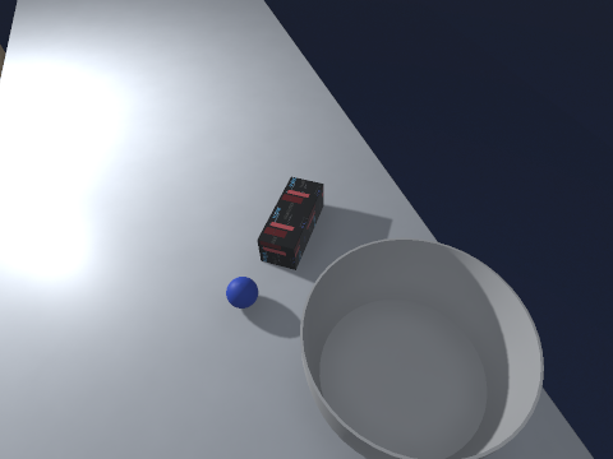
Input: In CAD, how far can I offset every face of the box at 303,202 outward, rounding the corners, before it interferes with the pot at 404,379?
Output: 0.081 metres
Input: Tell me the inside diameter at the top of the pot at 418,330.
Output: 0.220 metres
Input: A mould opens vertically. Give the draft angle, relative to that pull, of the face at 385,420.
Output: 90°
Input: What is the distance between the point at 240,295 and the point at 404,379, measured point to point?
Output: 0.214 metres
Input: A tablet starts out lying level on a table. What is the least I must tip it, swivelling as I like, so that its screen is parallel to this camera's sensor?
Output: 40°
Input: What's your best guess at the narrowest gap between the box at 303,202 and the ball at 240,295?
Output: 0.044 metres
